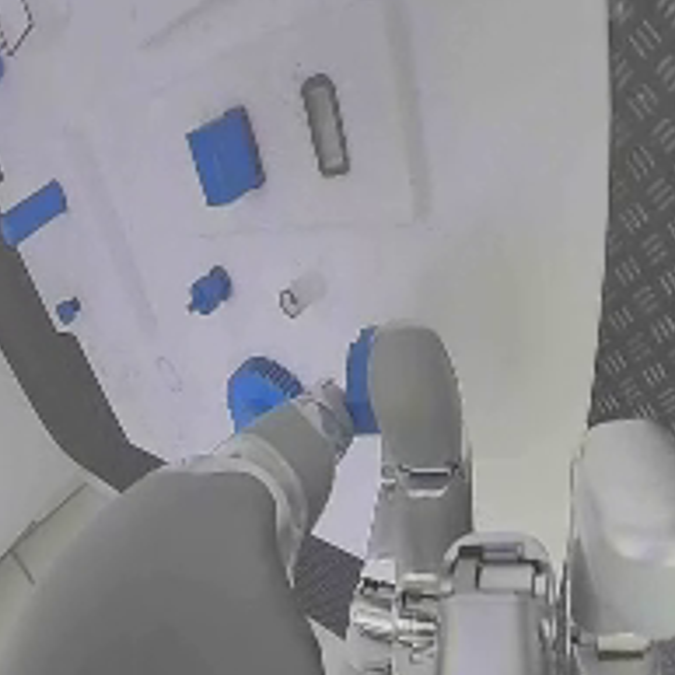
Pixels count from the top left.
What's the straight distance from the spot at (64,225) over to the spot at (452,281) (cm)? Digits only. 23.1
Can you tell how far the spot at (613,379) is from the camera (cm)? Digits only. 13.6
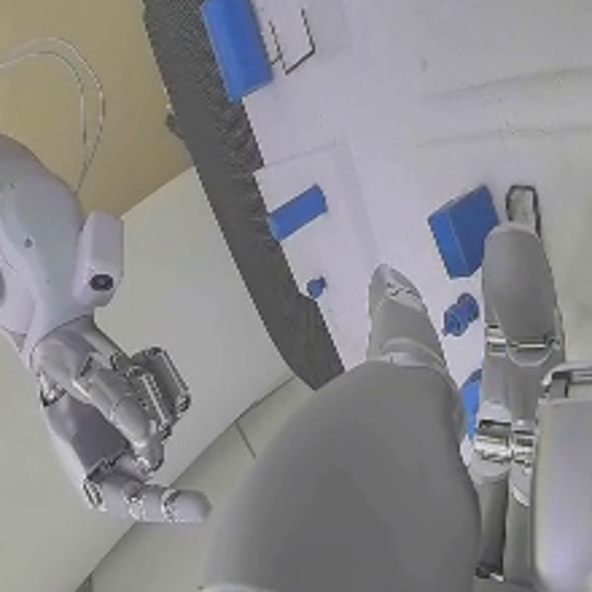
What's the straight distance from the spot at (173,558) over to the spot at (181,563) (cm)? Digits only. 4.7
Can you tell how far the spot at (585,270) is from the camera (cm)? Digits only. 9.8
